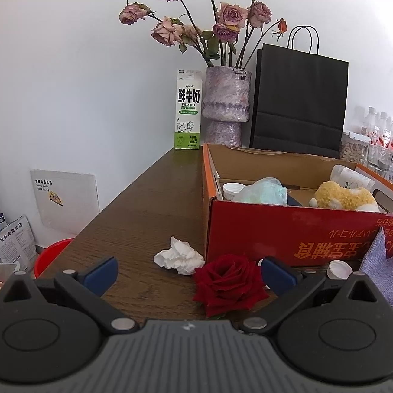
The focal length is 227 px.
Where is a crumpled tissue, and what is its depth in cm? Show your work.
Pixel: (178, 257)
Edge pixels: (171, 269), (191, 247)
Apparent span = √((191 - 171)² + (269 - 247)²) = 30 px
True span ≈ 2.7 cm
Depth = focal length · true span / apparent span = 227 · 2.7 / 30 = 20.4 cm
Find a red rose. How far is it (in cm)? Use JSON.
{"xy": [229, 284], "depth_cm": 15.3}
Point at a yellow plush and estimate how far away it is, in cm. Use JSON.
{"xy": [343, 195], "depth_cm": 26.3}
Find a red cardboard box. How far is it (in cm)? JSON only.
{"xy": [298, 236], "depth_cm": 18.7}
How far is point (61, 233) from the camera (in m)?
1.05
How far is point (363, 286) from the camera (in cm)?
7.2
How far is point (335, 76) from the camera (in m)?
0.44
